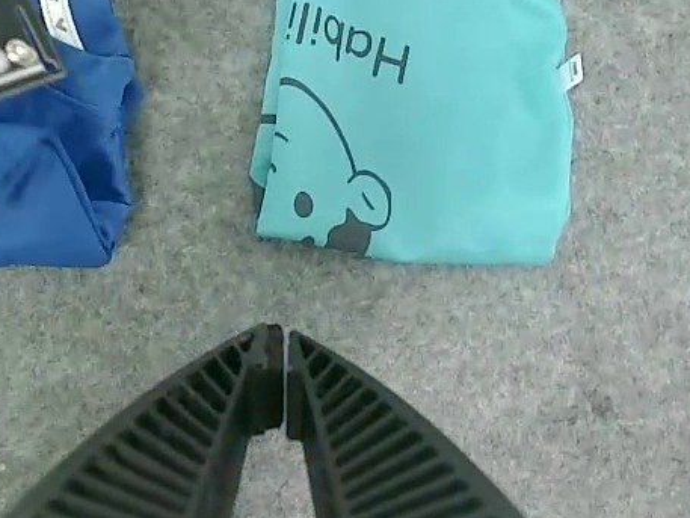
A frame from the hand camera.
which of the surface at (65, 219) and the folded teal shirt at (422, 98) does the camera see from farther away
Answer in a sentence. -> I think the folded teal shirt at (422, 98).
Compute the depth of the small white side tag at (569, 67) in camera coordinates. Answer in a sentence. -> The small white side tag at (569, 67) sits about 0.336 meters away.
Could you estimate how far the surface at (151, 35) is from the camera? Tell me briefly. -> Around 0.302 meters.
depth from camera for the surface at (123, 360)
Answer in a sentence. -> The camera is 0.288 meters from the surface at (123, 360).
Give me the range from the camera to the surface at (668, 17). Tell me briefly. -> Roughly 0.396 meters from the viewpoint.
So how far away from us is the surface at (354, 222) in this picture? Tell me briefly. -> Depth: 0.308 meters.
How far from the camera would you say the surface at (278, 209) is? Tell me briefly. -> Looks like 0.291 meters.
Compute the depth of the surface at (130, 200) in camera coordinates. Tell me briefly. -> Looks like 0.278 meters.
